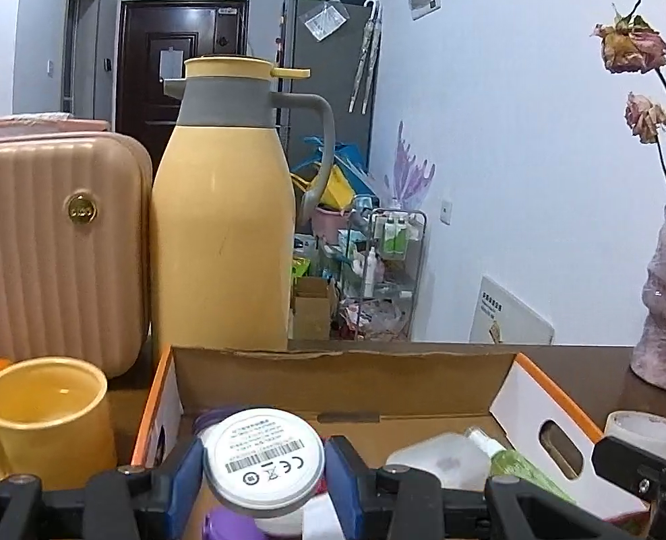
The camera is separated from the white bottle at (443, 458) by 27.2 centimetres.
The 3D distance between the white bottle at (443, 458) and the round white disc at (265, 465) comes to 17.2 centimetres.
From where the picture was taken, the open cardboard box at (336, 374) is about 43.3 centimetres away.
The point at (396, 81) has a depth from the camera of 255.9 centimetres.
The round white disc at (265, 465) is at a depth of 13.2 centimetres.
Between the yellow thermos jug at (224, 226) and the point at (565, 288), the distance is 102.6 centimetres.
The z-distance from the camera to the tape at (646, 429) is 18.8 centimetres.
